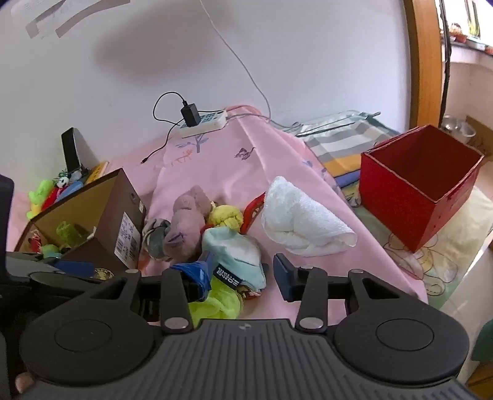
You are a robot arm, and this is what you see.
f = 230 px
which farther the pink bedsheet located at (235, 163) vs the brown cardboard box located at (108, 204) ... the pink bedsheet
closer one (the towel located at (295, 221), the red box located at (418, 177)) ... the towel
